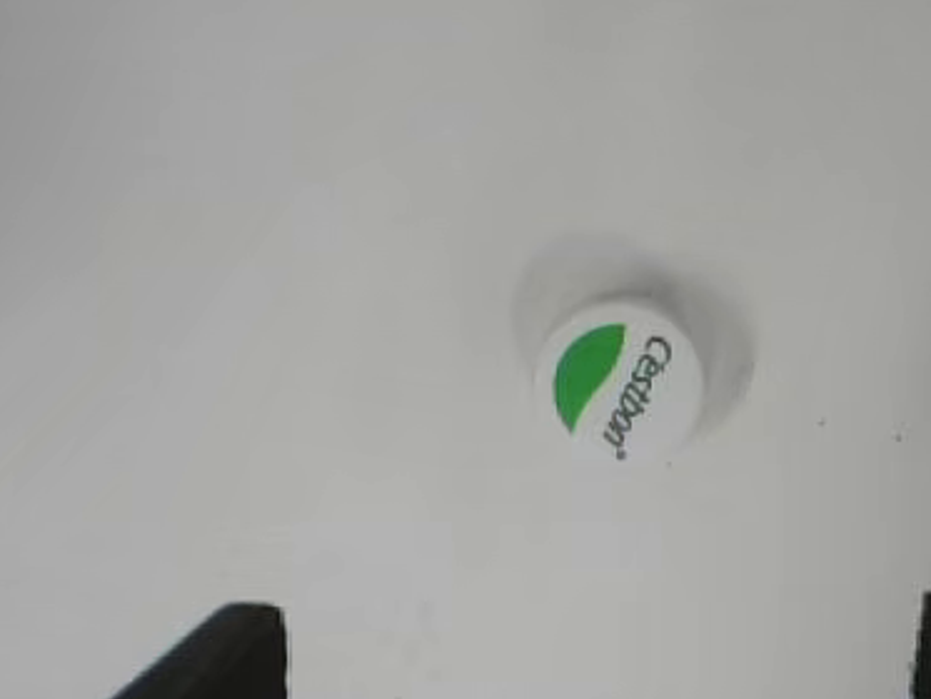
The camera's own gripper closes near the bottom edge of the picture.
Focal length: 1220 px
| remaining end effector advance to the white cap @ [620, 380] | 3.7 in |
